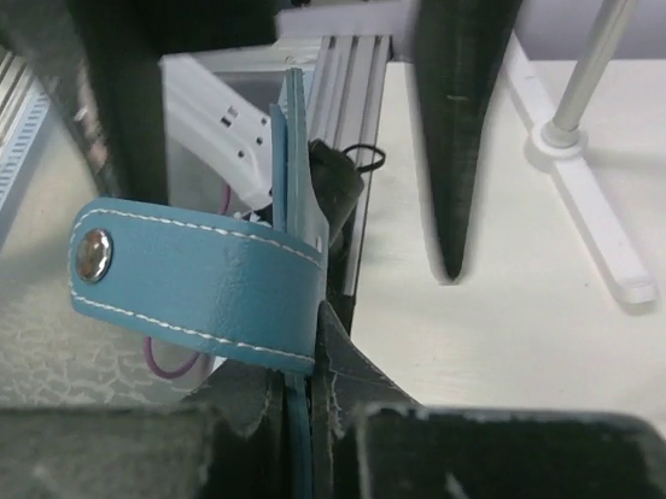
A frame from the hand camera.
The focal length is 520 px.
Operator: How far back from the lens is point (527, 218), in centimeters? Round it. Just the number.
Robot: 54
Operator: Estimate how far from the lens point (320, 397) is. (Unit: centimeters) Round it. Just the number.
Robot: 8
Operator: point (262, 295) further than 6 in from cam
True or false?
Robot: False.
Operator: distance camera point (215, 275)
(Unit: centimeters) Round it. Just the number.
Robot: 8
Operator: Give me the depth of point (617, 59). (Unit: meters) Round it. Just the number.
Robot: 0.61
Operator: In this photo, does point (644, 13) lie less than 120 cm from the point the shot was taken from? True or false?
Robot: True.
